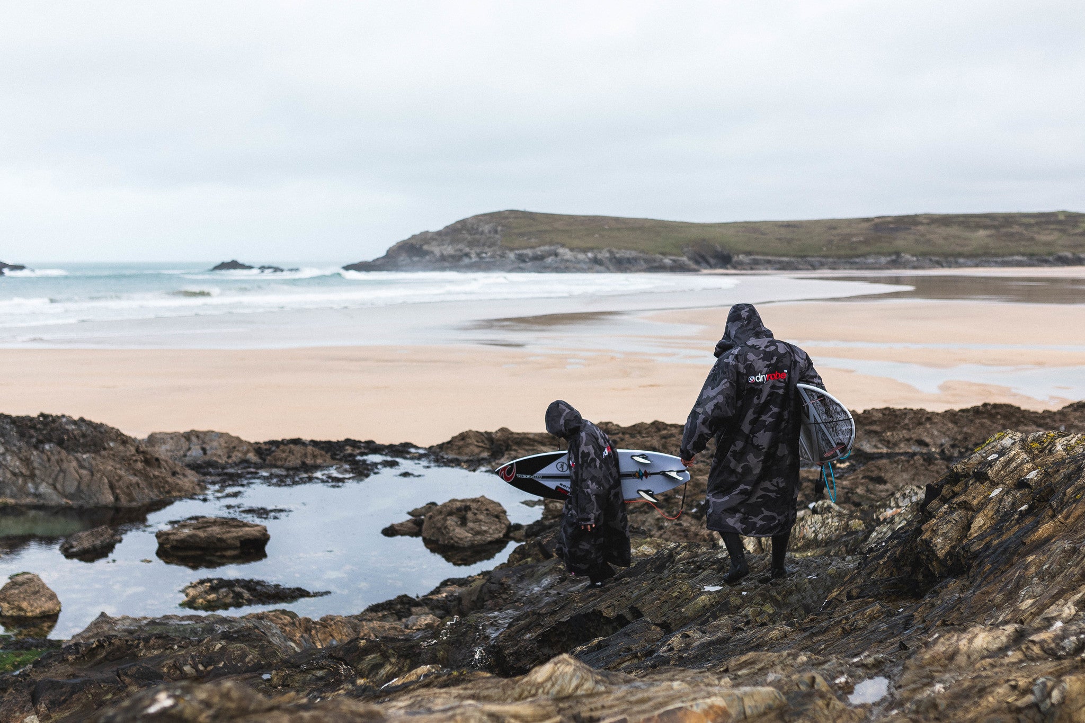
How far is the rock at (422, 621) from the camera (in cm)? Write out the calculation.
Edges: (404, 624), (441, 619)
Physical size: about 29.5 cm
Size in the image = sqrt((441 - 404)^2 + (624 - 619)^2) = 37 px
Focal length: about 770 px
Distance from the camera = focal length * physical size / size in the image = 770 * 29.5 / 37 = 613.9 cm
